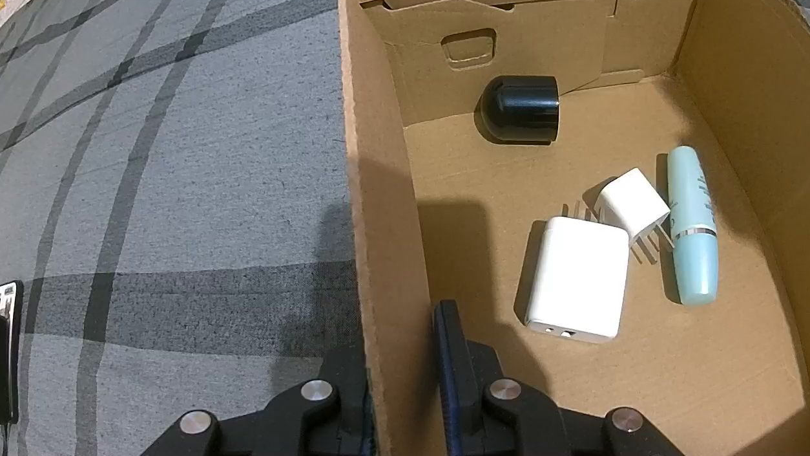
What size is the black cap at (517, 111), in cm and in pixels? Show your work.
True span: about 3.7 cm
Endpoints: (517, 144), (518, 76)
Apparent span = sqrt((518 - 517)^2 + (144 - 76)^2) = 68 px
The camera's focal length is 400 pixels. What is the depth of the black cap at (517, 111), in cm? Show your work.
Depth = focal length * true span / apparent span = 400 * 3.7 / 68 = 21.8 cm
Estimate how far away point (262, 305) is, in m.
0.209
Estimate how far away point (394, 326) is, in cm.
9.6
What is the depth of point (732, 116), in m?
0.178
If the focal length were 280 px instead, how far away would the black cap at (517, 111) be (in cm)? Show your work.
Depth = focal length * true span / apparent span = 280 * 3.7 / 68 = 15.2 cm
